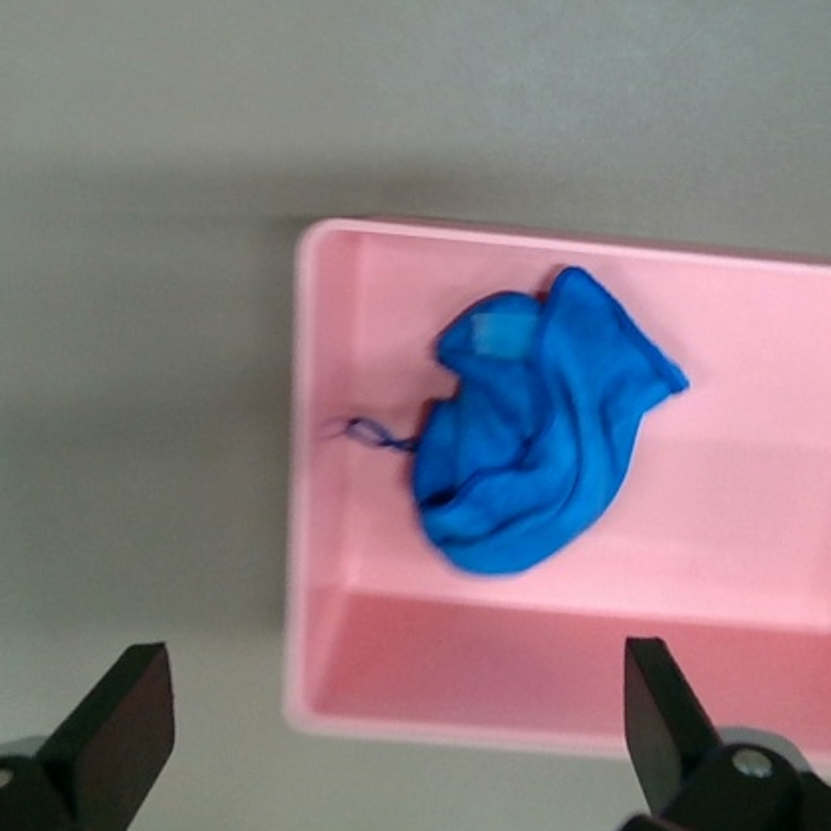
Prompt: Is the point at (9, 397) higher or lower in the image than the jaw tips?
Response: Higher

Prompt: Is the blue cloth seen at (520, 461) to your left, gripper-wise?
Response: No

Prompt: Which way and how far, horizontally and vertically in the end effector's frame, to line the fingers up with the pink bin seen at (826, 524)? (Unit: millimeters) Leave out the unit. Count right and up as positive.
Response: (228, -57)

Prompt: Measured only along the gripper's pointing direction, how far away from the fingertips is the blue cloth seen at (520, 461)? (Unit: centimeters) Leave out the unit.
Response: 23.6

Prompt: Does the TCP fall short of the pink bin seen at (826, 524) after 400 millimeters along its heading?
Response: No

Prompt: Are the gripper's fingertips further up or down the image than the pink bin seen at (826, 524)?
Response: Down

